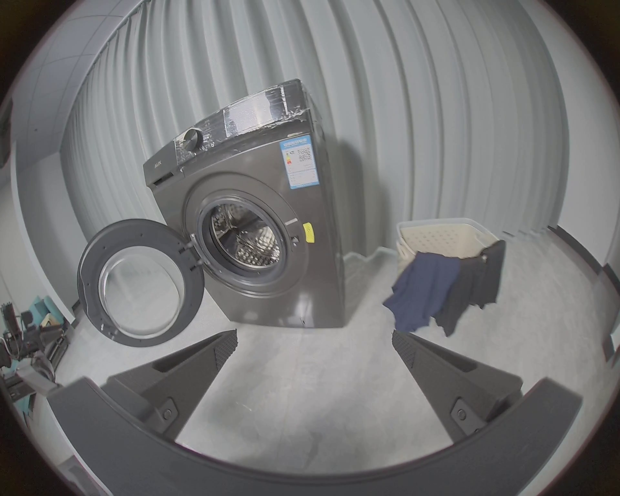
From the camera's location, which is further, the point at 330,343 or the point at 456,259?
the point at 330,343

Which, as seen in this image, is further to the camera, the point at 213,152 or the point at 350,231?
the point at 350,231

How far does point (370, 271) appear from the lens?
96.2 cm

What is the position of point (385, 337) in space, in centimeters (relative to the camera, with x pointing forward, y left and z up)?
(59.9, -30.3, -36.3)

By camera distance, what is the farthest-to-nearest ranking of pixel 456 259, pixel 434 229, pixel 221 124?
pixel 434 229
pixel 456 259
pixel 221 124

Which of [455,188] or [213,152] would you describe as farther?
[455,188]

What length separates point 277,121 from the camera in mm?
297

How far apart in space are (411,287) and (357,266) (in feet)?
1.79

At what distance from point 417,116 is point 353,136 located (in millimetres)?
378

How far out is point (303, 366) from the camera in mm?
569

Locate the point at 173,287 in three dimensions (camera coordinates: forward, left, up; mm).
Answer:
(472, 472, -136)

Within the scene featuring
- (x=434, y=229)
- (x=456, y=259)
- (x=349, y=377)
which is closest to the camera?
(x=456, y=259)

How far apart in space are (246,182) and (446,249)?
857mm

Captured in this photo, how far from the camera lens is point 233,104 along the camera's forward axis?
29.2 cm

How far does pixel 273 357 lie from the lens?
0.62 metres

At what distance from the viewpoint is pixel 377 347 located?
1.871 feet

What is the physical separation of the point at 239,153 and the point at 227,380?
0.82 meters

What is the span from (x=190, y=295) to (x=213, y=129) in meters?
0.55

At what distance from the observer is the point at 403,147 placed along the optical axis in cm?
69.3

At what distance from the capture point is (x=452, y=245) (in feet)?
2.10

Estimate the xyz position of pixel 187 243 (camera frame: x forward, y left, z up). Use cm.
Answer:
(51.3, 43.3, 1.6)

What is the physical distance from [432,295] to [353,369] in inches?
14.97

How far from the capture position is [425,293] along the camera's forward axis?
46.8 cm
